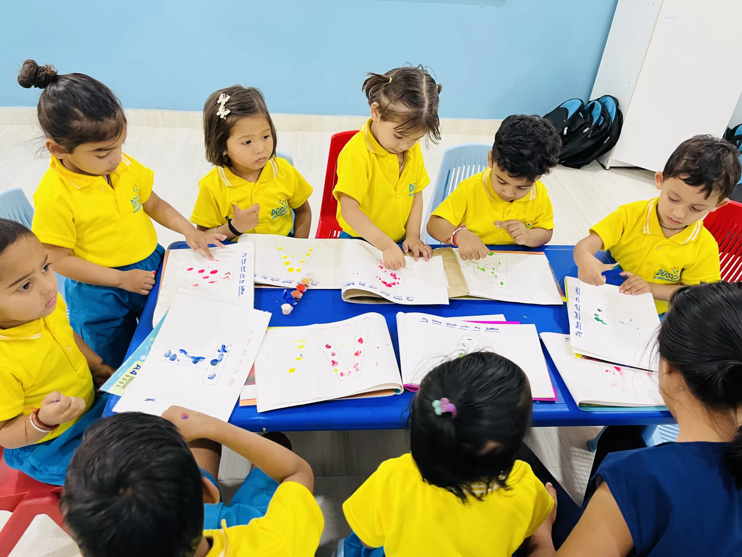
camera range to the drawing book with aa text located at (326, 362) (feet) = 3.9
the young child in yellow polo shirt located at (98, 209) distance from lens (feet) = 4.4
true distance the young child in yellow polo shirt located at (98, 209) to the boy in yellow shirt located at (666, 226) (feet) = 4.2
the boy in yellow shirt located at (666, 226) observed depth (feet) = 4.8
